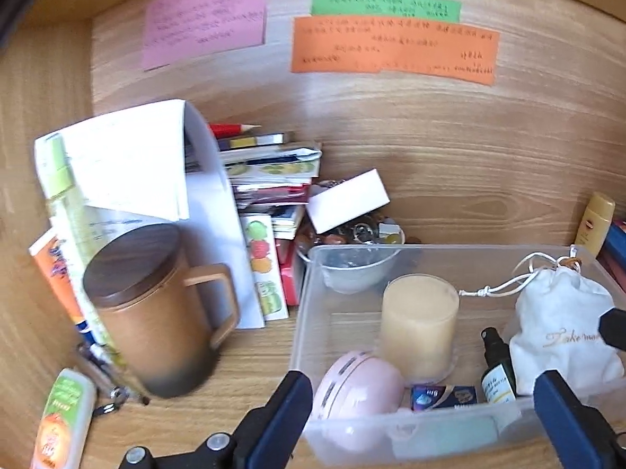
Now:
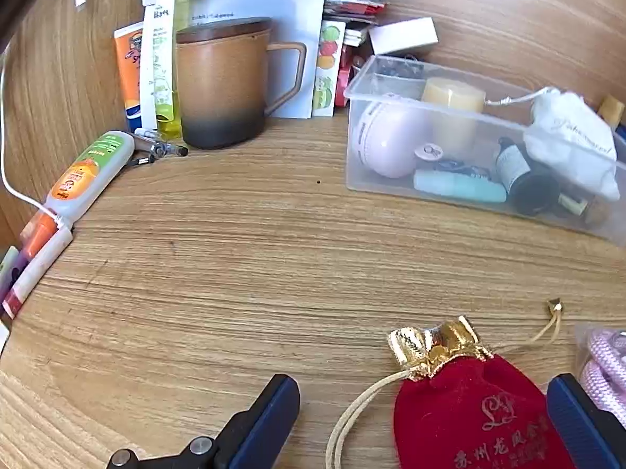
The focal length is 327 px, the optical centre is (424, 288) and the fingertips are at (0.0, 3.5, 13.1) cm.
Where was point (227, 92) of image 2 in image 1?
[162, 352]
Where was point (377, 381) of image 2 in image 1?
out of view
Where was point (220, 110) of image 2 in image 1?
[163, 369]
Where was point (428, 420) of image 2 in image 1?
out of view
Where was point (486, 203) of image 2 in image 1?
[475, 448]
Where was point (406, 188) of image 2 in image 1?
[386, 458]
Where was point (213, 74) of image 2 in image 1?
[140, 339]
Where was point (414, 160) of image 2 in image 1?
[389, 438]
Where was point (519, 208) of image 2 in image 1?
[512, 442]
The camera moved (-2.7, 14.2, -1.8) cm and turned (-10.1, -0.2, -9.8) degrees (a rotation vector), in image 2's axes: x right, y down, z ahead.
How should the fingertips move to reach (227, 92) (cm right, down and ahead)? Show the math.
Same point in image 1: (162, 352)
Lens distortion: too large to triangulate
Depth by eye: about 19.3 cm
Right of the camera: about -16.0 cm
Down from the camera: about -16.0 cm
Offset = (right, down, depth) - fingertips = (-16.0, -16.0, 19.3) - (0.0, 3.5, 13.1) = (-16.0, -19.5, 6.2) cm
Between the fingers? no
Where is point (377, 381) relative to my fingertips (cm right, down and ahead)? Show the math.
Same point in image 1: out of view, so can't triangulate
Depth by eye: about 13.7 cm
Right of the camera = (x - centre x) * depth / focal length = (377 - 424) * 13.7 / 327 = -2.0 cm
Down from the camera = (y - centre y) * depth / focal length = (381 - 288) * 13.7 / 327 = 3.9 cm
Offset = (right, down, depth) - fingertips = (-2.0, 3.9, 13.7) - (0.0, 3.5, 13.1) = (-2.0, 0.4, 0.6) cm
Between the fingers? maybe
